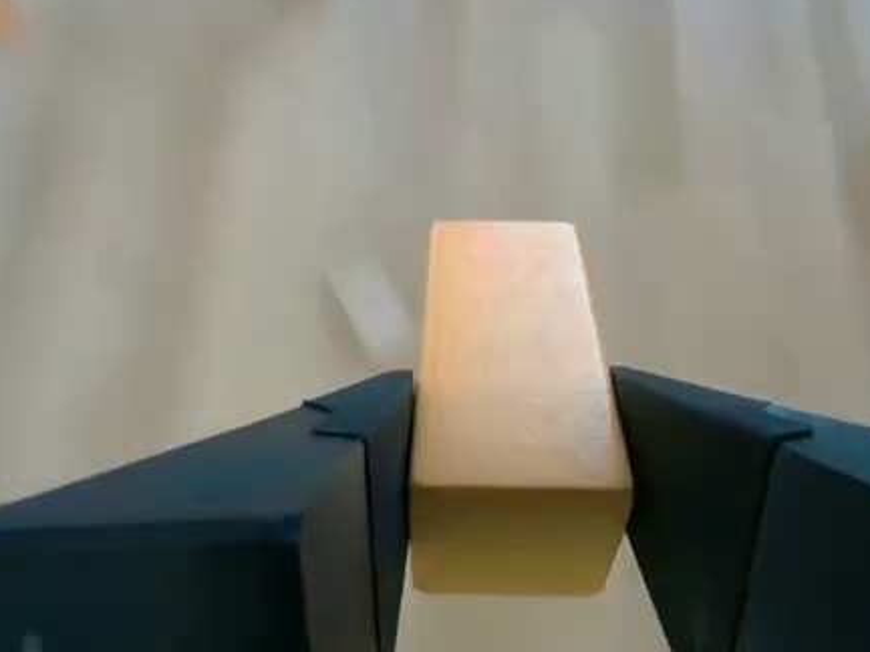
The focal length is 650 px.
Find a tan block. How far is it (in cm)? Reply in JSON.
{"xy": [522, 481], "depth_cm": 8.9}
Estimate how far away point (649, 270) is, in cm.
37.8
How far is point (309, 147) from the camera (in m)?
0.40
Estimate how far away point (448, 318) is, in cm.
11.8
